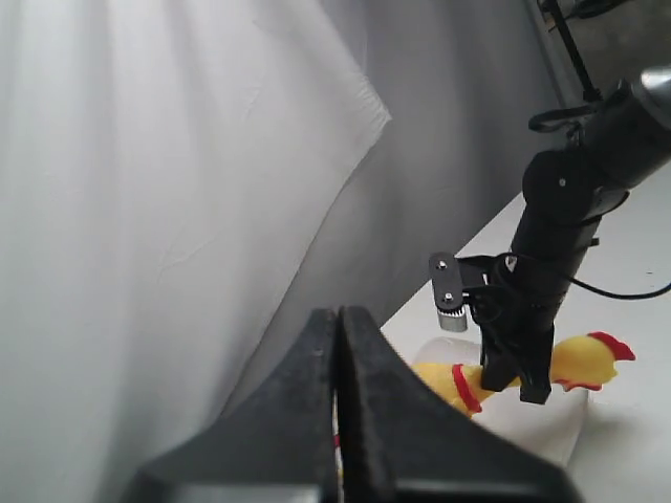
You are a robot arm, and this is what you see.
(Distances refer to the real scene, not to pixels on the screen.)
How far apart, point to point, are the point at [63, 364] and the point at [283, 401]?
Approx. 84.4 cm.
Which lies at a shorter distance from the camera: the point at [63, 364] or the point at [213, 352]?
The point at [63, 364].
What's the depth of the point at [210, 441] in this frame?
Approx. 6.4 cm.
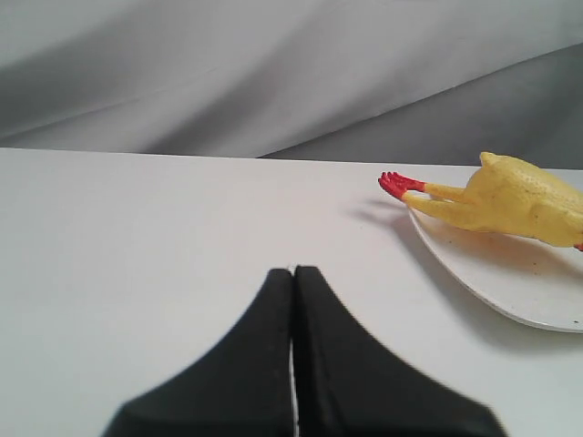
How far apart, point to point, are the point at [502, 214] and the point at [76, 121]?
Approx. 77.2 cm.
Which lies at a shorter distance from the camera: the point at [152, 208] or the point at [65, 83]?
The point at [152, 208].
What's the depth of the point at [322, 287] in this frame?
Approx. 10.2 cm.
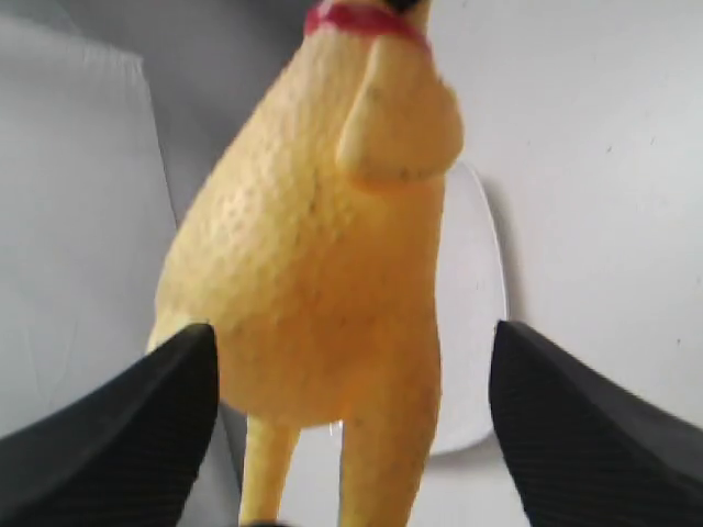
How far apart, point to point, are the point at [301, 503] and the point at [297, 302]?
Approx. 54.8 cm.
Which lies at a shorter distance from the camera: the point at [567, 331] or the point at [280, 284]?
The point at [280, 284].
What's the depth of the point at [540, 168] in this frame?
Approx. 42.3 cm.
